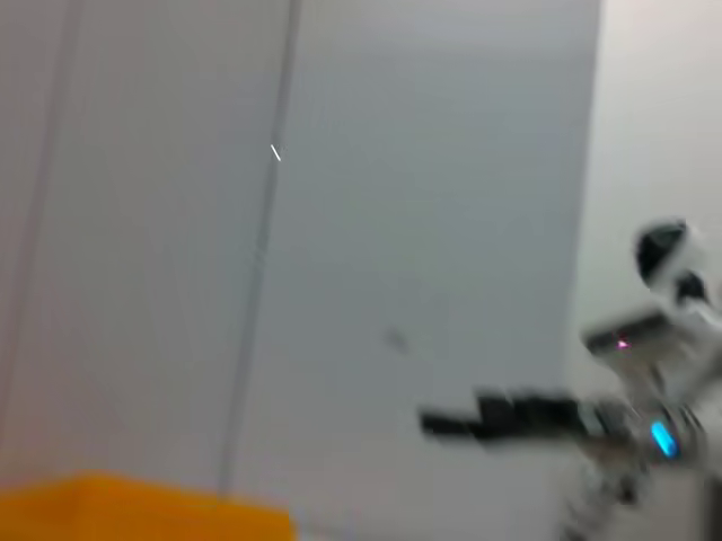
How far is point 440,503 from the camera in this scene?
83.0 cm

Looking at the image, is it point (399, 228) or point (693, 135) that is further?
point (693, 135)

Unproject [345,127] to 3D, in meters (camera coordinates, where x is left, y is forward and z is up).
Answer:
(0.010, 0.897, 0.191)

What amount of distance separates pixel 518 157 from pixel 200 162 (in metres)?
0.38

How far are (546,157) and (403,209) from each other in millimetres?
182

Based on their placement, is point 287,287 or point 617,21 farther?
point 617,21

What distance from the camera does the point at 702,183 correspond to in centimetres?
241.3

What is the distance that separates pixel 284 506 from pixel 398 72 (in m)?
0.57

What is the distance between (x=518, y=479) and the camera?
0.81 meters

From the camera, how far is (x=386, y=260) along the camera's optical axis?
865 mm

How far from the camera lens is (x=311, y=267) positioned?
888 mm

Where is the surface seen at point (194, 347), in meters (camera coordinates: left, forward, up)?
(0.188, 0.815, -0.087)

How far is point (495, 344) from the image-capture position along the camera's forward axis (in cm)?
82.6

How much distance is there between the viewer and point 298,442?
0.87m

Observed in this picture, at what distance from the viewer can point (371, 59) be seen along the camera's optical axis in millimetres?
900

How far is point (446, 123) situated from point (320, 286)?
261 millimetres

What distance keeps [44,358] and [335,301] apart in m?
0.38

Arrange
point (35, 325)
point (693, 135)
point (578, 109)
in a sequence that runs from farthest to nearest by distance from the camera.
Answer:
point (693, 135) → point (578, 109) → point (35, 325)

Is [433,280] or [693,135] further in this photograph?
[693,135]

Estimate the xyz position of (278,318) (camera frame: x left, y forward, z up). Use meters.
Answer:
(0.098, 0.893, -0.058)

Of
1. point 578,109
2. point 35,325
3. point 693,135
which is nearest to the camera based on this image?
point 35,325

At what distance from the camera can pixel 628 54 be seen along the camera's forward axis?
250.2 centimetres

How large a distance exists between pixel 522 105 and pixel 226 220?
15.39 inches
